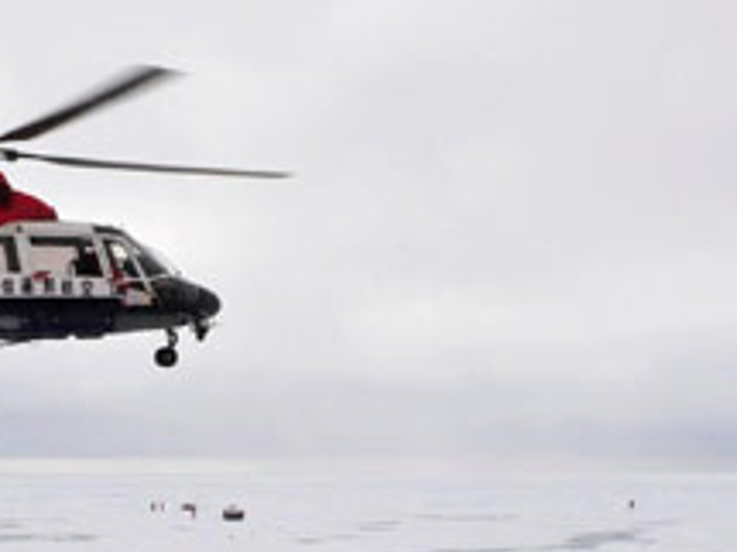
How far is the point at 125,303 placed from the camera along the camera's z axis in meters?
11.2

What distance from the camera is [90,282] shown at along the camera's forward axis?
11.0 metres

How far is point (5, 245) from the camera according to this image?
10.8 metres

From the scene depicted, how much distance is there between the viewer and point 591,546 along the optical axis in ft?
197

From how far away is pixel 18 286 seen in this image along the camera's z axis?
35.2 feet

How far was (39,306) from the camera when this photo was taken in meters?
10.8
